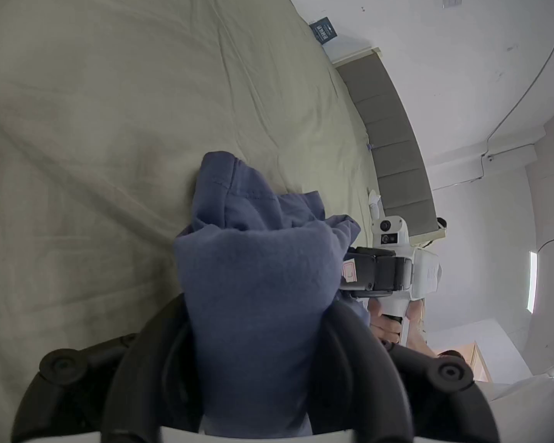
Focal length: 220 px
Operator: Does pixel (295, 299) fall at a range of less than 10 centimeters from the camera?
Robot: yes
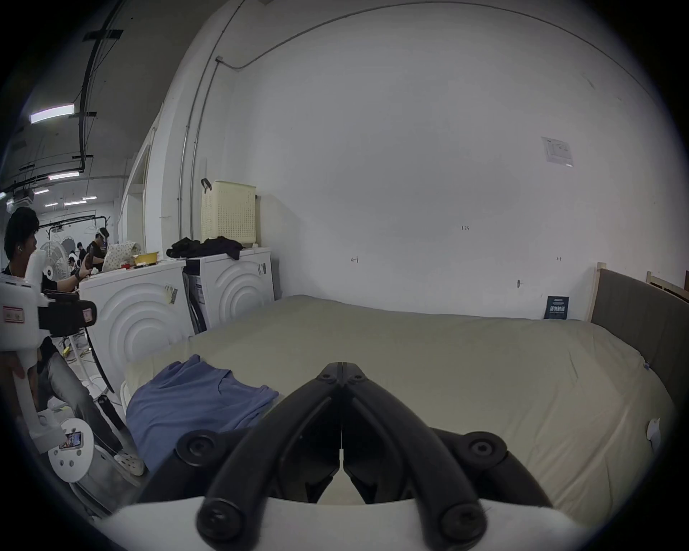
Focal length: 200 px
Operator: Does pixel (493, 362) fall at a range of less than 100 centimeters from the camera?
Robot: yes
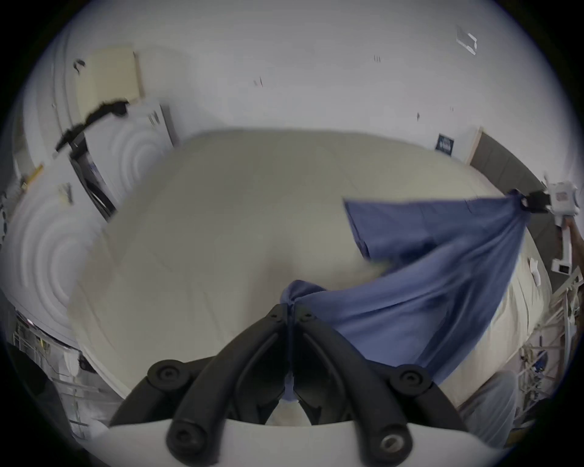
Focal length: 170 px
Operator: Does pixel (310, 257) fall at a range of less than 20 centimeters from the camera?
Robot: no
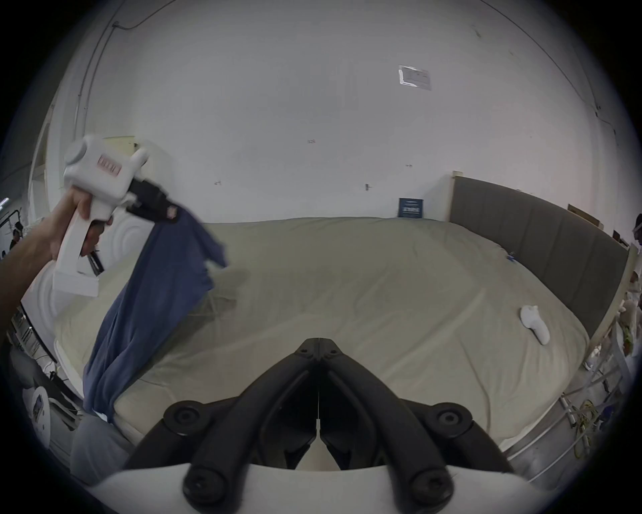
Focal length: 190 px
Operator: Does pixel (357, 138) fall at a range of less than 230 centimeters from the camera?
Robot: yes
